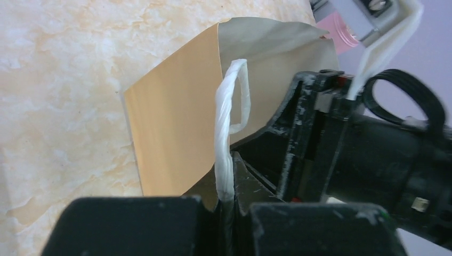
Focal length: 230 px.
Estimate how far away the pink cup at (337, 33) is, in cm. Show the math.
True span ≈ 9.8 cm
Edges: (326, 17), (348, 49)
Apparent span = √((348 - 326)² + (49 - 17)²) = 39 px
Depth = focal length × true span / apparent span = 230 × 9.8 / 39 = 57.8 cm
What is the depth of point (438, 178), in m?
0.107
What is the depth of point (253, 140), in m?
0.164
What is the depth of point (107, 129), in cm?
36.2
